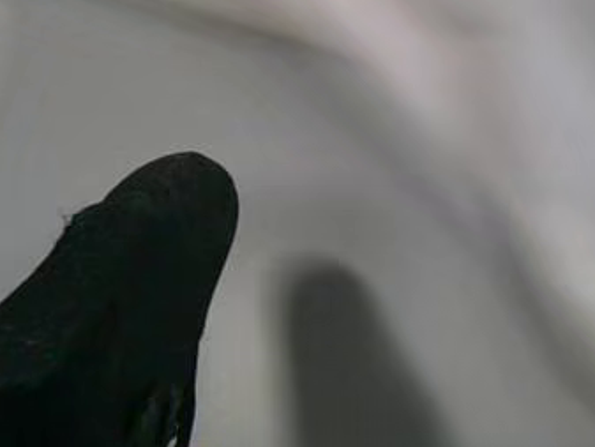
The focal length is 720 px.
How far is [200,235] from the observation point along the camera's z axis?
0.091 metres

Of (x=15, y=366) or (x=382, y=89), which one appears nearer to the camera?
(x=15, y=366)

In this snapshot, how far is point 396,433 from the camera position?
4.46 inches

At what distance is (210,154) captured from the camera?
14.2 cm

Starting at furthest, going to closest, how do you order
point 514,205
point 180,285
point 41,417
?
1. point 514,205
2. point 180,285
3. point 41,417

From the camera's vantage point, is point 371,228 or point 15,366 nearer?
point 15,366

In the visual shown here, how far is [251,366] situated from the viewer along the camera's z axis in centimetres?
12.6

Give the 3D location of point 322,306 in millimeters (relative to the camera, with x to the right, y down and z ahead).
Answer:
(4, 14, 125)

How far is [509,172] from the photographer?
111 millimetres

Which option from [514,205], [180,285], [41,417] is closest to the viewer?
[41,417]

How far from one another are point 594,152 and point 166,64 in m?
0.091

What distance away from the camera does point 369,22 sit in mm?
120

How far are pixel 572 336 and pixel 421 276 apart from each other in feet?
0.088

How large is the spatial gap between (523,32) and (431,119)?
2.1 centimetres

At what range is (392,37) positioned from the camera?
4.64 inches

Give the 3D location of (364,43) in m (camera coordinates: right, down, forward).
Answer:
(0.011, -0.031, 0.121)

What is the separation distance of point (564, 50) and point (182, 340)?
71 mm

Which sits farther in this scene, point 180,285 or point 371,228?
point 371,228

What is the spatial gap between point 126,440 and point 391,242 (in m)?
0.062

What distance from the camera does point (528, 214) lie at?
0.359 feet

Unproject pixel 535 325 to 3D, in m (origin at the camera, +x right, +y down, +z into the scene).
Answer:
(0.036, 0.015, 0.105)

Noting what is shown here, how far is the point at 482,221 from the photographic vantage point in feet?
0.375
